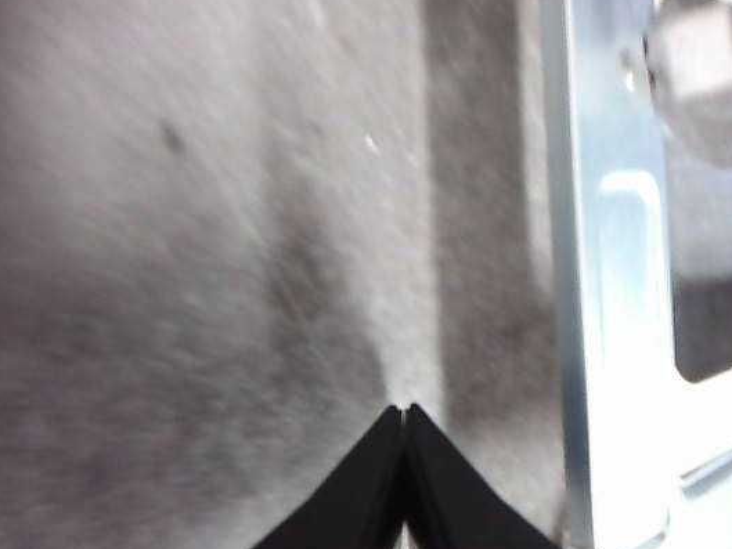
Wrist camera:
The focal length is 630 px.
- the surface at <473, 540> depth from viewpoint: 7.4 centimetres
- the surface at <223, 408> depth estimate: 11.5 centimetres
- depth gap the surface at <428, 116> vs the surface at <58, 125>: 4.1 centimetres
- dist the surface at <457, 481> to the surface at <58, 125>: 8.1 centimetres
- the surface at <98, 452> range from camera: 10.4 centimetres
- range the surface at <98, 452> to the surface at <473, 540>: 6.3 centimetres
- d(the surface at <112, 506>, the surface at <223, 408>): 2.3 centimetres
